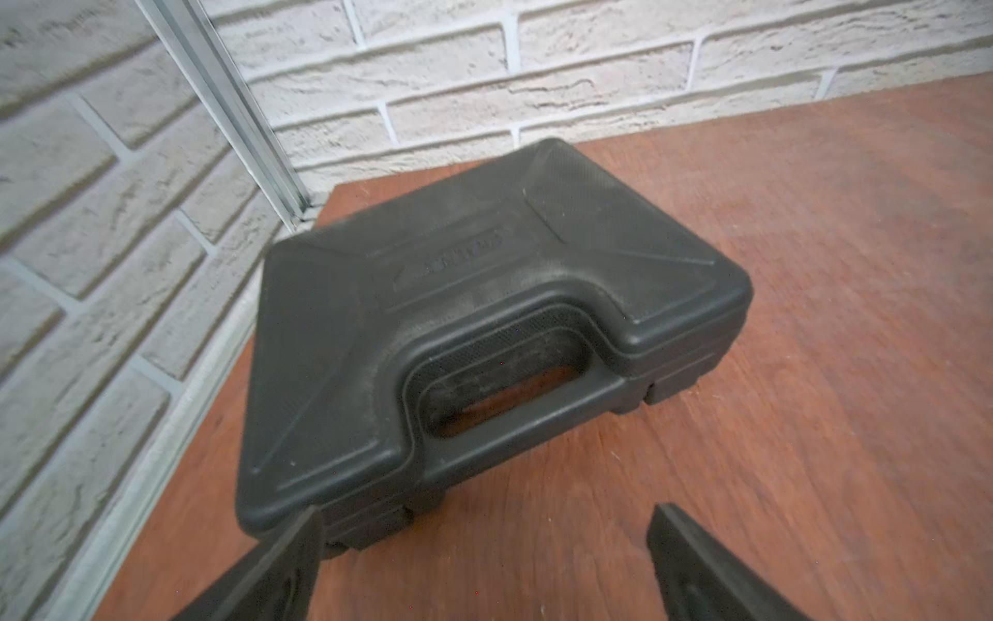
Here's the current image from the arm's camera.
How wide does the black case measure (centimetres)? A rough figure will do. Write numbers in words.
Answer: Twenty-three centimetres.
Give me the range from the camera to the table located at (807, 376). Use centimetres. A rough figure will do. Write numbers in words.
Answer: Nineteen centimetres.
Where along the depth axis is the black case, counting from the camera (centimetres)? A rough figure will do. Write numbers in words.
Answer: Seventeen centimetres.
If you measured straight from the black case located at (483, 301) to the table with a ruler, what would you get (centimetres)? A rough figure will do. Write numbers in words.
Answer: Eighteen centimetres.
